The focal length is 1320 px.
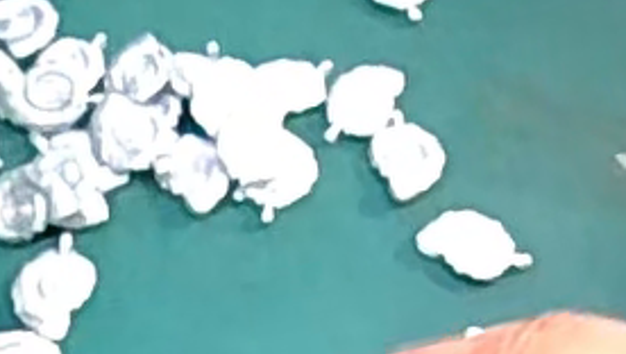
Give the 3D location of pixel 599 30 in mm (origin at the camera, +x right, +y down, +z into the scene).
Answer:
(86, -44, 394)

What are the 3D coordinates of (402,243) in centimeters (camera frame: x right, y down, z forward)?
(2.4, 1.8, 34.9)

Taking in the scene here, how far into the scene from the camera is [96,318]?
1.096 feet

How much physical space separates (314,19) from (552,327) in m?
0.152

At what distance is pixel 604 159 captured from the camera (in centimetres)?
36.8

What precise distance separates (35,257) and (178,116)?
5.4 cm

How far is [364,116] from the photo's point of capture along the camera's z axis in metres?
0.370

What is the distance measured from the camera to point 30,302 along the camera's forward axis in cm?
33.4

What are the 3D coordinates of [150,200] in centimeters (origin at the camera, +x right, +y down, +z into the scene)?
(-4.3, 0.6, 35.2)

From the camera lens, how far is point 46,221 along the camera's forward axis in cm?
34.3

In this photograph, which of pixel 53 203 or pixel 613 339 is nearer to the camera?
pixel 613 339

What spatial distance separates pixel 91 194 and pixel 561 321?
0.442 ft

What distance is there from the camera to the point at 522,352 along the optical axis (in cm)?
26.1

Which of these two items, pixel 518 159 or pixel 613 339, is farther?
pixel 518 159

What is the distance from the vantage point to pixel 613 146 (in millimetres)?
370

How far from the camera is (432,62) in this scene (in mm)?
382

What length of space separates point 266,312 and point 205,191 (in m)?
0.038

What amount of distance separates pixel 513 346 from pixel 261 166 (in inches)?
4.45

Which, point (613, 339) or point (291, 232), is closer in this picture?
point (613, 339)

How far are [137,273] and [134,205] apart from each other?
20mm

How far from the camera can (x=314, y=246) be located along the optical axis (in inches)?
13.75
